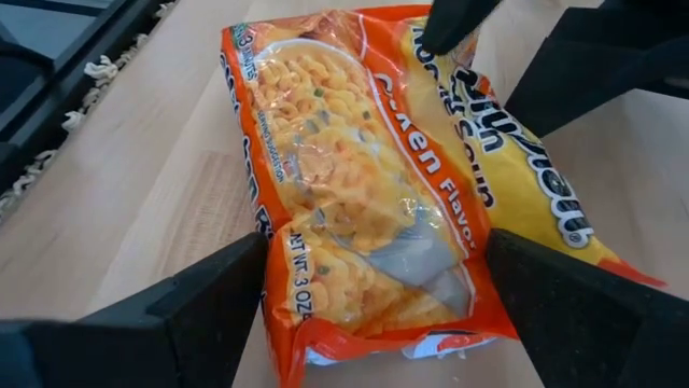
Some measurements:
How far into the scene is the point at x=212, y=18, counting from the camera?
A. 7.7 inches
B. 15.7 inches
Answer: A
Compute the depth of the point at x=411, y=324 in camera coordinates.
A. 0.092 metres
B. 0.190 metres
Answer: A
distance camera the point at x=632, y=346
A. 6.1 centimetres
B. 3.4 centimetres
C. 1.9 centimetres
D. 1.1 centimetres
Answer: A
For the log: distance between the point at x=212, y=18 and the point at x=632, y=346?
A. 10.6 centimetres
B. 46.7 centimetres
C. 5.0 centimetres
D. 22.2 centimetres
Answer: D
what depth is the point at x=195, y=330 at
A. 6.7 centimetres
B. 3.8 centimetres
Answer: A
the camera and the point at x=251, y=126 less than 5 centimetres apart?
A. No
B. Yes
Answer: A
